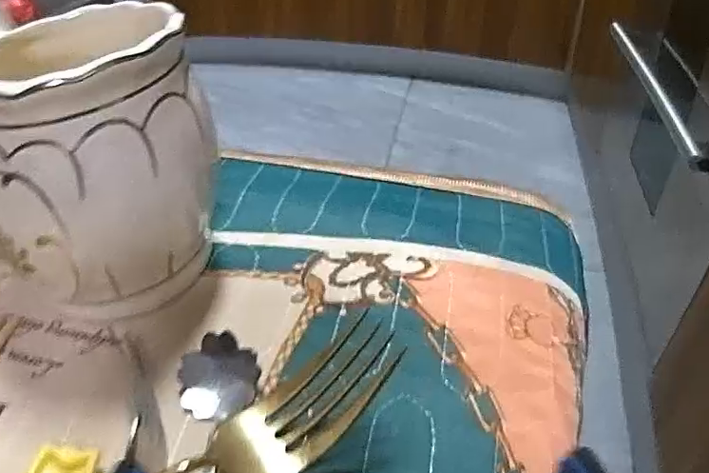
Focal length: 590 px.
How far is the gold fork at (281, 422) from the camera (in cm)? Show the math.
Physical size ≈ 2.4 cm
Edge pixels: (262, 397), (313, 463)
Size in the image = √((313 − 262)² + (463 − 397)²) = 83 px
Distance = focal length × physical size / size in the image = 590 × 2.4 / 83 = 17.1 cm
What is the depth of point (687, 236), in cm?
63.3
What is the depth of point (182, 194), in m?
0.184
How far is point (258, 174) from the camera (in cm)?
26.9
